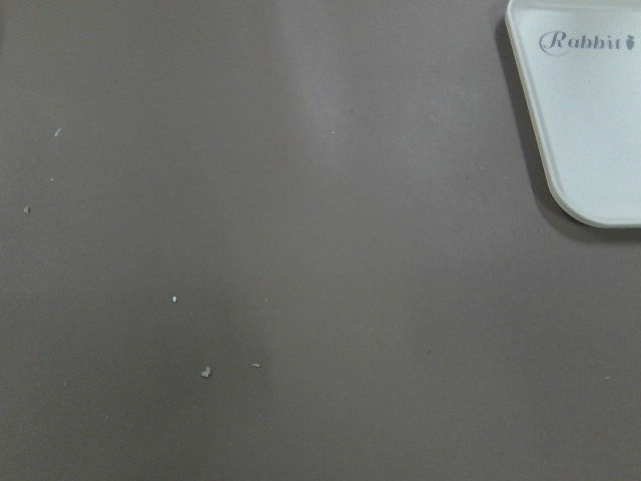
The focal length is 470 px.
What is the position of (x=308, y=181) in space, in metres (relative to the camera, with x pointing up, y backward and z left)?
(0.042, -0.321, 0.008)

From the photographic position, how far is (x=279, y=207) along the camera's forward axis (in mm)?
312

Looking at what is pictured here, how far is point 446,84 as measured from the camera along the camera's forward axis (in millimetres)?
363

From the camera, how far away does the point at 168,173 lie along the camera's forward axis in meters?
0.316

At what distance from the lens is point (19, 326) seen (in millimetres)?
271

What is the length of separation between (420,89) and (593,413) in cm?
25.0

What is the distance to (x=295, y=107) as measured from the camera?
34.4 cm

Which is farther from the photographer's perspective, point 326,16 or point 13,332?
point 326,16

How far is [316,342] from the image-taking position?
27.9cm

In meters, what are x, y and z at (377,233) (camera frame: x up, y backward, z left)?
(0.006, -0.310, -0.037)

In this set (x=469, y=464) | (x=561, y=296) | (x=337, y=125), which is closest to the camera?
(x=469, y=464)

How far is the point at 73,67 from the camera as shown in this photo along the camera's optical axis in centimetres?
34.5

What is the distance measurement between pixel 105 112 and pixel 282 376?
22.3 centimetres

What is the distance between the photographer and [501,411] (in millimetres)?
271

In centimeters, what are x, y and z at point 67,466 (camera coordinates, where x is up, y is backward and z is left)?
(-11.8, -24.5, 13.4)

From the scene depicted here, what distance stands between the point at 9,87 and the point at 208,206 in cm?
17.6

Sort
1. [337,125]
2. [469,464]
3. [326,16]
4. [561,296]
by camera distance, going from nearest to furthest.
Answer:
[469,464], [561,296], [337,125], [326,16]

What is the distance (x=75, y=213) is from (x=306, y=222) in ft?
0.489

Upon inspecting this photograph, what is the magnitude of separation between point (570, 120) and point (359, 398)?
0.866 ft

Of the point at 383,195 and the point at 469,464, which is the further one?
the point at 383,195

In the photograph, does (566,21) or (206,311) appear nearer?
(206,311)

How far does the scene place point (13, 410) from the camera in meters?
0.253

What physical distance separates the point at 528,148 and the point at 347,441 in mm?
243
